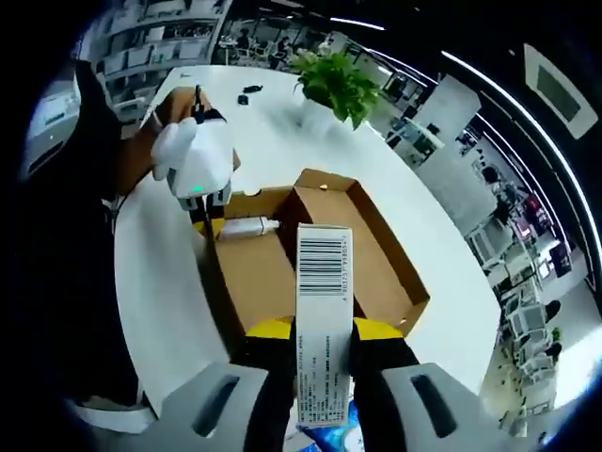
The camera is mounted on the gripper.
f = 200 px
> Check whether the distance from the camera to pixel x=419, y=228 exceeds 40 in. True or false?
False
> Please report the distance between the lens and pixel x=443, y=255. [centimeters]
Somewhere near 59.2 cm.
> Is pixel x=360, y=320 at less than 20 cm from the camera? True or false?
True
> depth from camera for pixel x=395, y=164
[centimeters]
86.6 cm from the camera.
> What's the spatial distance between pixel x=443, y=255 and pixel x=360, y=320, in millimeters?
About 657 mm, straight-line.
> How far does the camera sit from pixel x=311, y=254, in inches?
Its depth is about 3.8 in.
